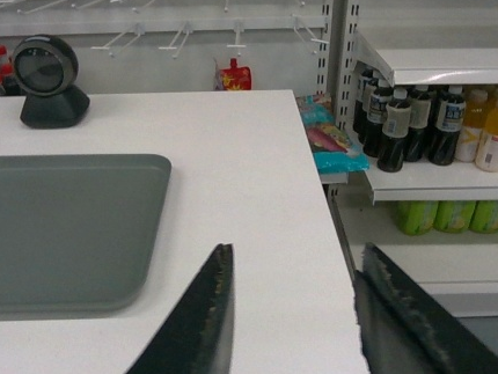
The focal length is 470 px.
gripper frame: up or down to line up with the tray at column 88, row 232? down
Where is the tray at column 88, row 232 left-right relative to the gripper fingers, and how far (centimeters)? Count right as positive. -18.5
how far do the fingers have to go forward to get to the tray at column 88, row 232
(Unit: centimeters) 29.9
